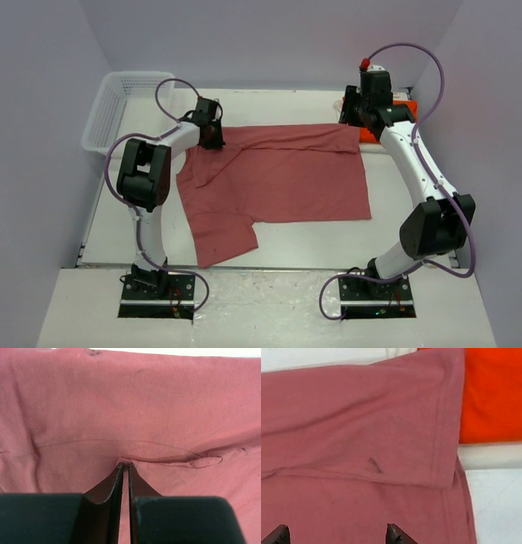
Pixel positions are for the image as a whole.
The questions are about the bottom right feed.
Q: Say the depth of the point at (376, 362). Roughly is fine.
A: 38 cm.
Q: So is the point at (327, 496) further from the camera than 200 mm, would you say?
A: Yes.
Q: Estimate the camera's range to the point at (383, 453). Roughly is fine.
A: 34 cm.
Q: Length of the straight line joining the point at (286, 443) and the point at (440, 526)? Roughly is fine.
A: 17 cm.
